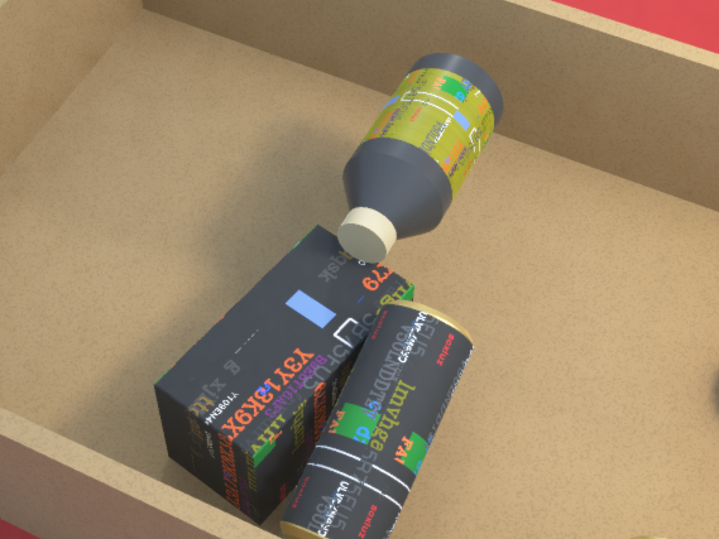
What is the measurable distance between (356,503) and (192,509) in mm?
86

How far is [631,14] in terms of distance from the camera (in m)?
0.967

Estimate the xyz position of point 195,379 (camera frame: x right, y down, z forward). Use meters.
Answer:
(-0.086, 0.057, 0.676)

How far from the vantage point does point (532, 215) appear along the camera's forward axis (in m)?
0.848

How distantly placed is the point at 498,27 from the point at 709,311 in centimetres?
21.9

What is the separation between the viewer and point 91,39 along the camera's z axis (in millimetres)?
904

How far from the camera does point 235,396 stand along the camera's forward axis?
67.0 cm

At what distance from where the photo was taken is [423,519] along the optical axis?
0.719m

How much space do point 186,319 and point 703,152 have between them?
339 mm

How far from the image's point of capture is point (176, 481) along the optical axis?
0.729 metres

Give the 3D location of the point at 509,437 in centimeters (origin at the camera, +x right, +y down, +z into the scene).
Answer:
(8.6, 9.7, 75.1)

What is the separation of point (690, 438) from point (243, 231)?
0.995 ft

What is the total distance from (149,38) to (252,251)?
0.211 metres

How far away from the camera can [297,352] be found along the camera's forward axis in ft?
2.253

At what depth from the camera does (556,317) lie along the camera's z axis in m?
0.801

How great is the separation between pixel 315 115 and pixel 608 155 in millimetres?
200

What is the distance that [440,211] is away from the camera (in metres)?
0.724

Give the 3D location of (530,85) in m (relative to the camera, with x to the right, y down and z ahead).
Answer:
(0.110, -0.119, 0.842)
